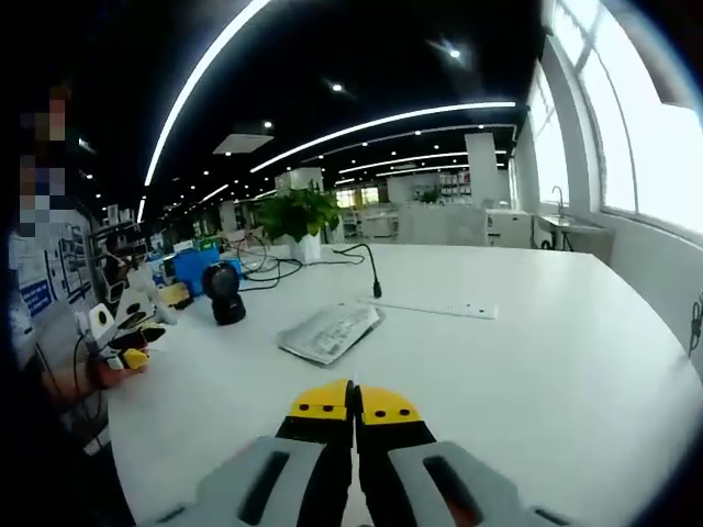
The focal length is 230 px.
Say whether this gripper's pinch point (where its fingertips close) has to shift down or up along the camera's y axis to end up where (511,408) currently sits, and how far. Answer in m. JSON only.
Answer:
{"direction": "down", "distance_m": 0.095}

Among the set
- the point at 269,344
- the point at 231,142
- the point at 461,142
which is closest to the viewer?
the point at 269,344

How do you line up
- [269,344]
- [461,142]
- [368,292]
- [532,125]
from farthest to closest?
[461,142] → [532,125] → [368,292] → [269,344]

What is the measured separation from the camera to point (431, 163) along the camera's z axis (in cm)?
488.0

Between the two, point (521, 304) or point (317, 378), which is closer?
point (317, 378)

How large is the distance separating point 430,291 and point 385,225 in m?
3.872

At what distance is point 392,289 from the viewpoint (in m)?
0.562

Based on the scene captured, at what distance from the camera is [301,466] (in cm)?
4.4

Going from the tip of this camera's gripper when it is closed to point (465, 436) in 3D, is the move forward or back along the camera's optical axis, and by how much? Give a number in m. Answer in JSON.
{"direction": "forward", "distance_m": 0.042}

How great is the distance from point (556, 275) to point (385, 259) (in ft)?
1.919

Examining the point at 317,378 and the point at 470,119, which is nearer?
the point at 317,378

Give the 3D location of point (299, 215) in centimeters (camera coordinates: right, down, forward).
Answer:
(-25.7, -21.6, 86.8)

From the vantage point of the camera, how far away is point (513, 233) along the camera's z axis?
2.355m

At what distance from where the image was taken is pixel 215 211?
16.726ft

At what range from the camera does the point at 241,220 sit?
5.047 m

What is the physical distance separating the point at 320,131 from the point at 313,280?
4.399 m

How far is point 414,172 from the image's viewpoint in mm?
4808

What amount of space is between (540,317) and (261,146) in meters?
5.223

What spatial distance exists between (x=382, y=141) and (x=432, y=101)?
1864 millimetres

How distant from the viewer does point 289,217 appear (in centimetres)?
86.7

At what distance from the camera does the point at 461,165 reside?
15.692 feet

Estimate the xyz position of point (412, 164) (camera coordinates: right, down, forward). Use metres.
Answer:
(1.092, -2.475, 4.916)

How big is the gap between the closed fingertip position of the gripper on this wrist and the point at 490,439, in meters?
0.156

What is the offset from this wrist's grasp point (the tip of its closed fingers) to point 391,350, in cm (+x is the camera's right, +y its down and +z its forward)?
(2.8, 6.3, 20.2)

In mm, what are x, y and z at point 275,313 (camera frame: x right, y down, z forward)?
(-205, 97, 497)

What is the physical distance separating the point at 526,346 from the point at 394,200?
4.771m
